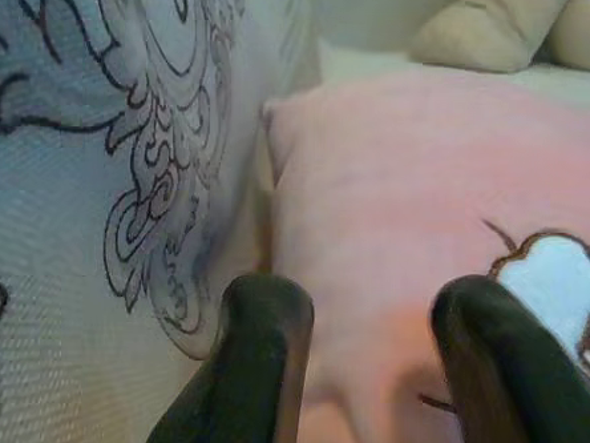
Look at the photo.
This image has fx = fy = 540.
**Question:** How far does the point at <275, 323> lie from the point of view of this shot? Use cm. Answer in a sentence.
**Answer:** That's 7.9 cm.

**Question:** Please report the distance between the lens and the beige plush toy near <537, 9>. Use cm. Tell me briefly.
**Answer:** 98.7 cm from the camera.

**Question:** Camera distance of the point at <316, 173>? Use cm. Tell me briefly.
**Answer:** Close to 25.1 cm.

**Question:** Who is nearer to the camera, the point at <55, 17> or the point at <124, 43>? Answer in a sentence.
**Answer:** The point at <55, 17> is in front.

